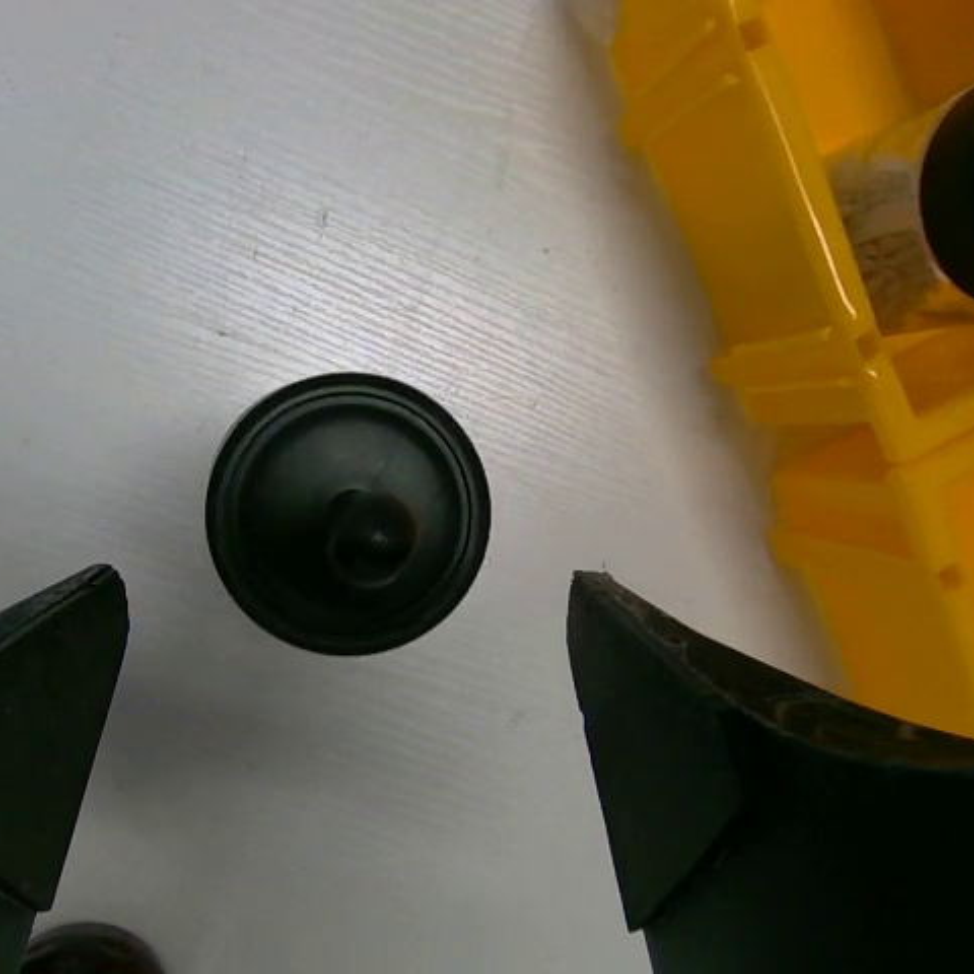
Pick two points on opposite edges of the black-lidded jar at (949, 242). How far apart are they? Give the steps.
Real size ≈ 5.8 cm
Opposite edges: (932, 110), (960, 323)
Size in pixels = sqrt((960 - 932)^2 + (323 - 110)^2) = 215 px
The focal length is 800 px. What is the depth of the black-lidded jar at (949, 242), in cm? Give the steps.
Depth = focal length * real size / size in pixels = 800 * 5.8 / 215 = 21.6 cm
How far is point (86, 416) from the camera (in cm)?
26.5
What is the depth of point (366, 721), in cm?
28.5
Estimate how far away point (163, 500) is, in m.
0.27
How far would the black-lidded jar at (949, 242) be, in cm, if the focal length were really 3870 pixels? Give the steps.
Depth = focal length * real size / size in pixels = 3870 * 5.8 / 215 = 104.4 cm
